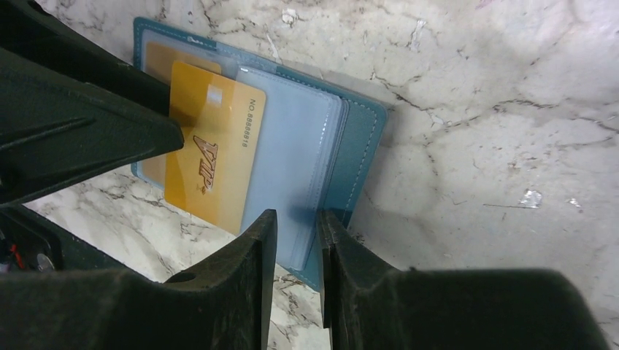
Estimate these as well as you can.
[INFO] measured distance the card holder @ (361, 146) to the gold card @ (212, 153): 80 millimetres
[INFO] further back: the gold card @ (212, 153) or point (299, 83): the gold card @ (212, 153)
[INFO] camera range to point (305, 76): 146 millimetres
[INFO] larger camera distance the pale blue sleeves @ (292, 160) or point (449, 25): the pale blue sleeves @ (292, 160)
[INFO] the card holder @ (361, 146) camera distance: 141 millimetres
